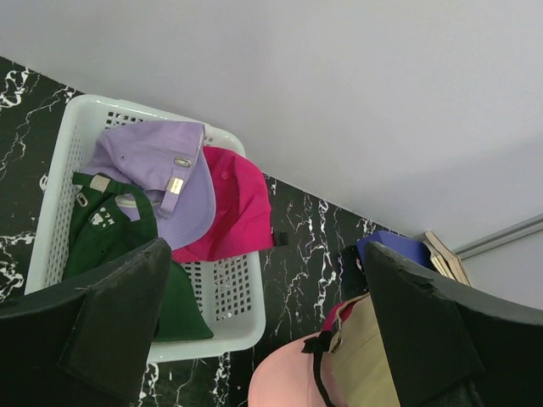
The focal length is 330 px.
- Tell me how far into the scene the spot at pixel 500,18 sits, measured from the camera. I need it in cm. Just the number.
= 42.5
- Estimate the distance that separates the spot at pixel 442,87 and the spot at pixel 237,271. I need it in cm. Just the number.
= 42.6
- Measure how far the spot at pixel 411,47 and the spot at pixel 349,118 are from each other. I need it in cm. Just the number.
= 14.6
